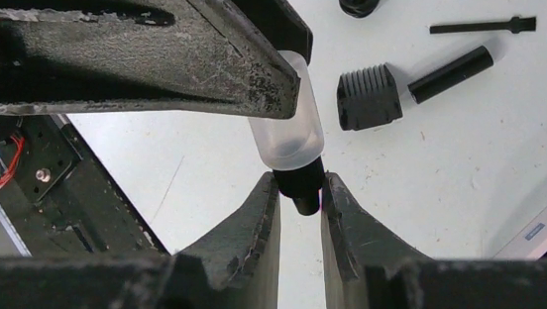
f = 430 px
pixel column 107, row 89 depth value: 107 millimeters
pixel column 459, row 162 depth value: 329 millimeters
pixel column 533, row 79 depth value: 312 millimeters
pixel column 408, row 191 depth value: 342 millimeters
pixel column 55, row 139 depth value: 452 millimeters
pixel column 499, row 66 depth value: 320 millimeters
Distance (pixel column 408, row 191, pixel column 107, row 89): 284 millimeters
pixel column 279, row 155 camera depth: 123 millimeters
